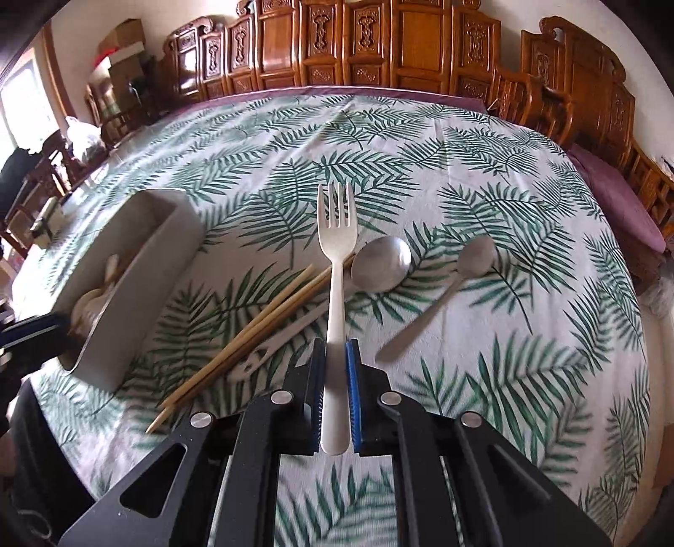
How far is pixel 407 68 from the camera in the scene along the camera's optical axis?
81.5 centimetres

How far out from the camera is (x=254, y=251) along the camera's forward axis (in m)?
0.23

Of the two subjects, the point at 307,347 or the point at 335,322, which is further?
the point at 307,347

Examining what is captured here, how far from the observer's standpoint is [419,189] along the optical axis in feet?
0.86

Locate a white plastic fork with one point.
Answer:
[335, 236]

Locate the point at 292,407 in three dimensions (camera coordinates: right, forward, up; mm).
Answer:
(-14, 77, -40)

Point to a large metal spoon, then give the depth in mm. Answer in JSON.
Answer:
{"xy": [381, 263], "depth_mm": 199}

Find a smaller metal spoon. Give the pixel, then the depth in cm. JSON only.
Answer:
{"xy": [476, 257], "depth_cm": 19.5}

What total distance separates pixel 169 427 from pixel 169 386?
3.4cm

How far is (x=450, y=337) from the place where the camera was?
0.559ft

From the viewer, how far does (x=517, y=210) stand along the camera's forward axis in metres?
0.24

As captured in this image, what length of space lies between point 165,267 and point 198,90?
1723 mm

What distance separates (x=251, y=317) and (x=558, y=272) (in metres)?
0.29

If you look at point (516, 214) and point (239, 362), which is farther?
point (516, 214)

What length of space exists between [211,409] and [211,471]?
0.395 ft

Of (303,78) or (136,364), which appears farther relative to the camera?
(303,78)

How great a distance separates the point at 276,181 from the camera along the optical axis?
29.3 centimetres

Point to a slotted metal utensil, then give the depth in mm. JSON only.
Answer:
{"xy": [278, 341], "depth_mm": 180}

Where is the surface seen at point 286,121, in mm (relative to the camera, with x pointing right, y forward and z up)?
(-93, 419, 309)

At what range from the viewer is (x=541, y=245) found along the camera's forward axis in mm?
209

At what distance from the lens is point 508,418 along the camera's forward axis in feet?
0.43
